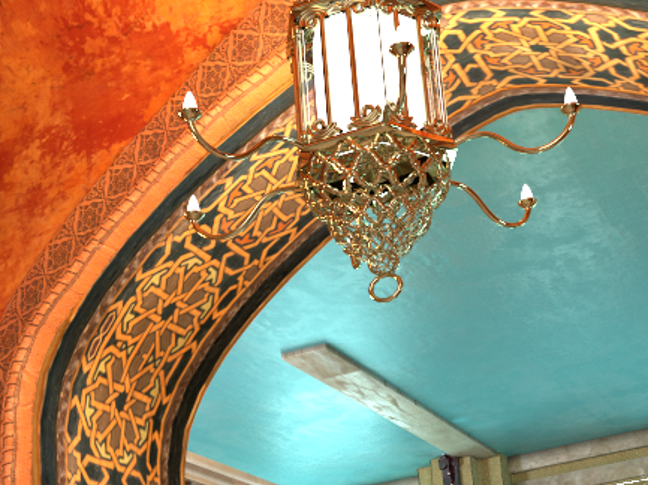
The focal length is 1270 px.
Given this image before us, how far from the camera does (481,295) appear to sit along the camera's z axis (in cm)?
834

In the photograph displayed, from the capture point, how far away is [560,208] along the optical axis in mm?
7220

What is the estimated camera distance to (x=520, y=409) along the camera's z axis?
10.8 m

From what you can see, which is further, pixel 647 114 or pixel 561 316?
pixel 561 316

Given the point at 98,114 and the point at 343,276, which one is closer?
the point at 98,114

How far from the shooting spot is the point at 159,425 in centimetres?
601

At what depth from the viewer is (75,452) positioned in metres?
5.42

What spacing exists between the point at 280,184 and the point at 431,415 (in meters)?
5.30

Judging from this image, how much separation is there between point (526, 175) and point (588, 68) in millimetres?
1385

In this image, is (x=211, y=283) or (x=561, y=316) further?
(x=561, y=316)

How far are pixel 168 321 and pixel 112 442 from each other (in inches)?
23.1

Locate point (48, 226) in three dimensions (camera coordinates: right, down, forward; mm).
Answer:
(-1129, -56, 5514)

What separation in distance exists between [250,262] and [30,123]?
1.13 meters

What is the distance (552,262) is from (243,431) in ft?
12.4

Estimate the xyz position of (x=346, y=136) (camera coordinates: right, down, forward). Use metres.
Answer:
(0.06, -0.29, 3.63)

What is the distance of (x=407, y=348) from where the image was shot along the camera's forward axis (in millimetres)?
9166

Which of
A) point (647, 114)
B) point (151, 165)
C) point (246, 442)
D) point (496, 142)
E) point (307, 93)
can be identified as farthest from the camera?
point (246, 442)

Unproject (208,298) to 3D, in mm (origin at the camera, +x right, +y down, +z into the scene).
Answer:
(-513, 263, 5964)

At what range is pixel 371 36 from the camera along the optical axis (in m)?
3.73

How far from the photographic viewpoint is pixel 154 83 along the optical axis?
18.2 feet

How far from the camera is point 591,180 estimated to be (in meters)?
6.92

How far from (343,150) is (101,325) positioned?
2155mm

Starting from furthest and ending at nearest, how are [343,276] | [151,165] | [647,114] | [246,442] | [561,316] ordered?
1. [246,442]
2. [561,316]
3. [343,276]
4. [647,114]
5. [151,165]
